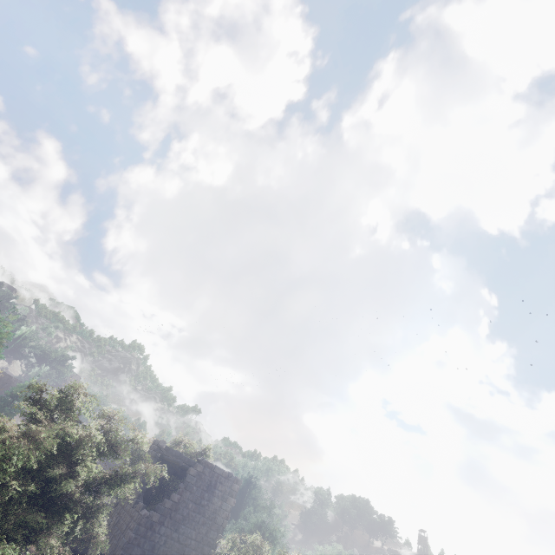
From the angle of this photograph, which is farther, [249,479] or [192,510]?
[249,479]

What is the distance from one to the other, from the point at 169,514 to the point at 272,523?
57.8 ft

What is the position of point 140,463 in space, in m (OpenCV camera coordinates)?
(-5.76, 7.85, 11.71)

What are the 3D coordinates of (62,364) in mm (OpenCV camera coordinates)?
(-59601, 24104, 76750)

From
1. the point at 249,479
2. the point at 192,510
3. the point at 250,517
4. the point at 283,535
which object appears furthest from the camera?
the point at 249,479

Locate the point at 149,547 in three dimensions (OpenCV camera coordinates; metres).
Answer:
(-7.81, 16.49, 16.94)

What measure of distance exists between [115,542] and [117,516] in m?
2.48

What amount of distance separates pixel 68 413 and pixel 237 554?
12200 millimetres

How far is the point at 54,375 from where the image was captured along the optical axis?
211 ft

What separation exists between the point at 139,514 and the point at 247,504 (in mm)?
30545

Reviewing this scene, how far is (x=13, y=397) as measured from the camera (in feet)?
103

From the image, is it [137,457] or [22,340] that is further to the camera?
[22,340]

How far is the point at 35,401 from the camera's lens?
11.6 m

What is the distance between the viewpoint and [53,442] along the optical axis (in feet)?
28.1

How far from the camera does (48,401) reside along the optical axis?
10961 millimetres

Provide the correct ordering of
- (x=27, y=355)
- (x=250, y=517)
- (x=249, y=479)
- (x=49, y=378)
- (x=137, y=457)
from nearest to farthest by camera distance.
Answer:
(x=137, y=457) < (x=250, y=517) < (x=249, y=479) < (x=49, y=378) < (x=27, y=355)

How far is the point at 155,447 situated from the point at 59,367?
242 ft

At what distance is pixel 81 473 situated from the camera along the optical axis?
9.73 metres

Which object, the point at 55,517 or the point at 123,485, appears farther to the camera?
the point at 123,485

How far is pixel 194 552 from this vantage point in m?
18.2

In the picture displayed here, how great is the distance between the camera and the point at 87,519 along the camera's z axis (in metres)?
12.3

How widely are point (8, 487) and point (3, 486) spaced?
12 centimetres

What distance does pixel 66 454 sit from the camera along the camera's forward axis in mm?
10102
